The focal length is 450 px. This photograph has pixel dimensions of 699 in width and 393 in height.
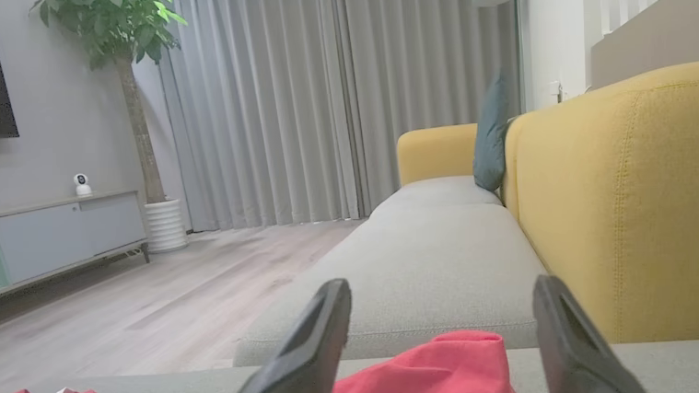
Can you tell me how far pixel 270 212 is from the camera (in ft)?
13.844

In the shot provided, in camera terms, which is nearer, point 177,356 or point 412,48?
point 177,356

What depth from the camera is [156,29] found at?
3.454 metres

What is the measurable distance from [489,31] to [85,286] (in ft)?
10.694

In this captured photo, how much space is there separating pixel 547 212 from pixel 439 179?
1865mm

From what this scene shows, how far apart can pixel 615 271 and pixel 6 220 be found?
2671 millimetres

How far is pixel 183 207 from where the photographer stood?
4.355 m

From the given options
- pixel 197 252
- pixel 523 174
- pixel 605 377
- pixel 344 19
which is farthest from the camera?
pixel 344 19

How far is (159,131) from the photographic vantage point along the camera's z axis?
13.564ft

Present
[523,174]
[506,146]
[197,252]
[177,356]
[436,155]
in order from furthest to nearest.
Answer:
[197,252] → [436,155] → [506,146] → [177,356] → [523,174]

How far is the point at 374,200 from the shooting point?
398.9 cm

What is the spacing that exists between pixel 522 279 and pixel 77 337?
187.6cm

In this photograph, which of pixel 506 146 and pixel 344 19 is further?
pixel 344 19

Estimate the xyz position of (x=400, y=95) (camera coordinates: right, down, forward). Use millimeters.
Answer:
(424, -822, 3838)

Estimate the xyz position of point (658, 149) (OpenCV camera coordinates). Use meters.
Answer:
(0.376, -0.062, 0.510)

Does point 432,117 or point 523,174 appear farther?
point 432,117

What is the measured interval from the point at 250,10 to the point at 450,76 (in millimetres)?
1704

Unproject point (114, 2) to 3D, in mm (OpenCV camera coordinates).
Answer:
(-1448, -1206, 3311)

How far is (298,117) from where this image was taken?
4.052 m

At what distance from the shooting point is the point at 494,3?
327.0cm

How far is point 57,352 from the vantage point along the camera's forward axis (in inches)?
72.18

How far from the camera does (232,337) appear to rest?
168.9 cm

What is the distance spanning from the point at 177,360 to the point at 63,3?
2.710 meters
